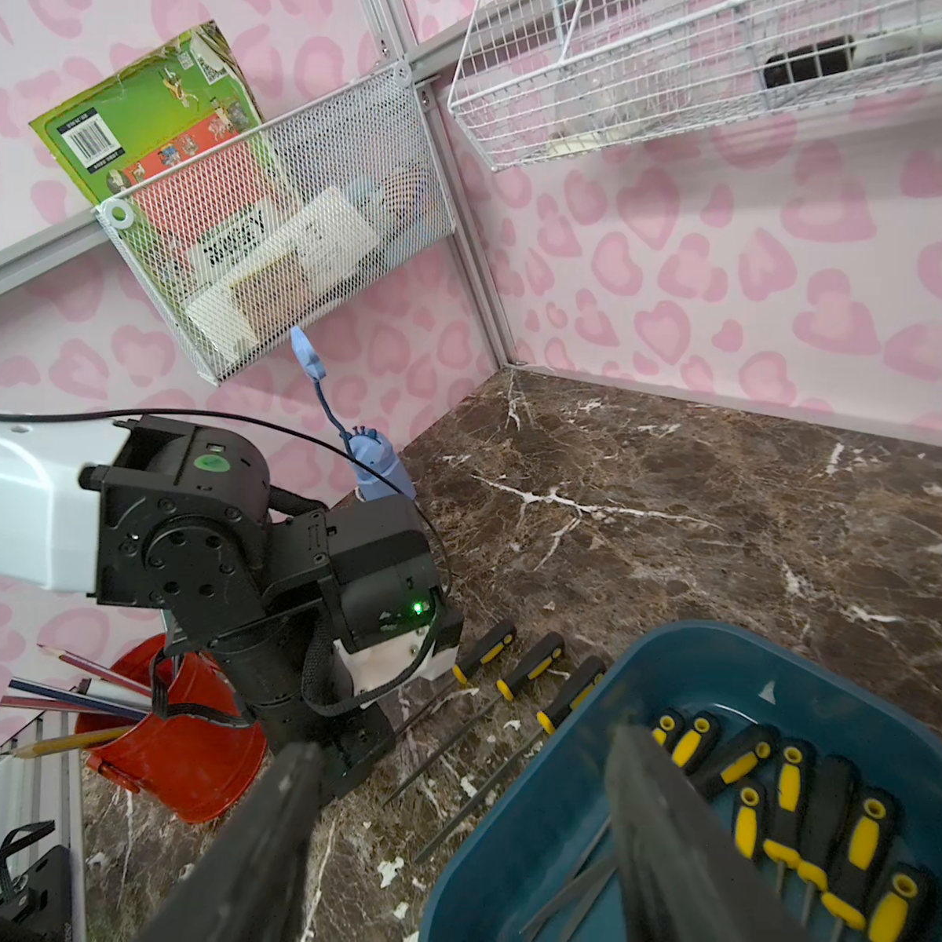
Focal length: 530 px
Report fingertip-to-black-and-yellow handle near (545, 652) range. Answer in centimetres.
Answer: Around 33.1 centimetres
